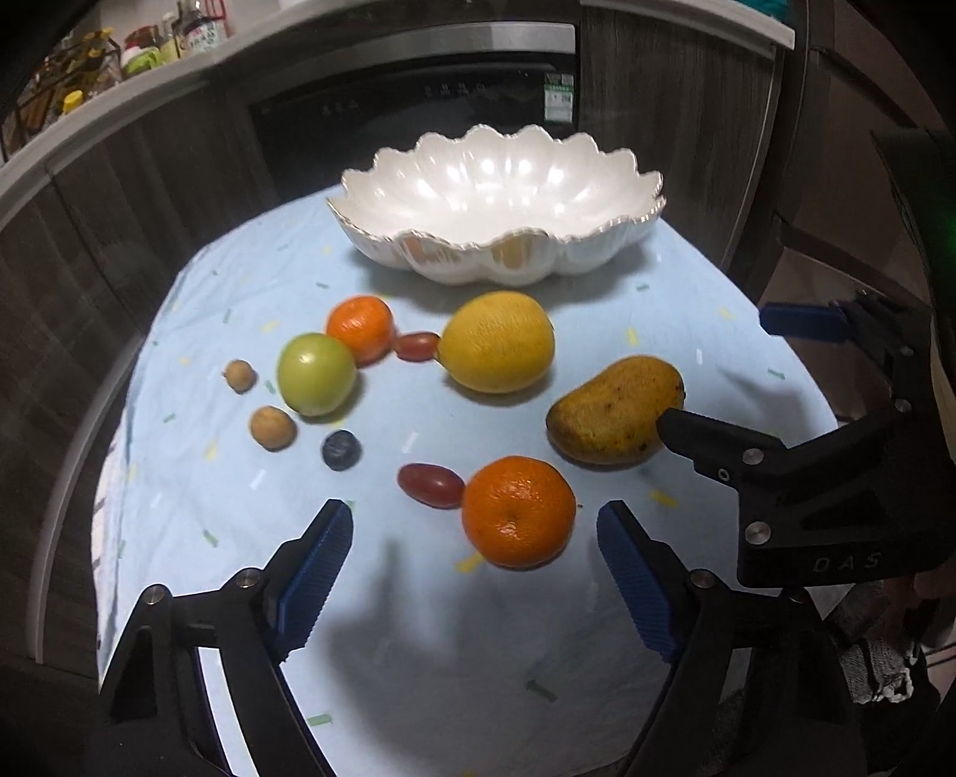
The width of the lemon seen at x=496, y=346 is 5.9 centimetres.
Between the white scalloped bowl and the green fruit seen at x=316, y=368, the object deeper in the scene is the white scalloped bowl.
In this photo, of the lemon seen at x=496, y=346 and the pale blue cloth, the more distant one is the lemon.
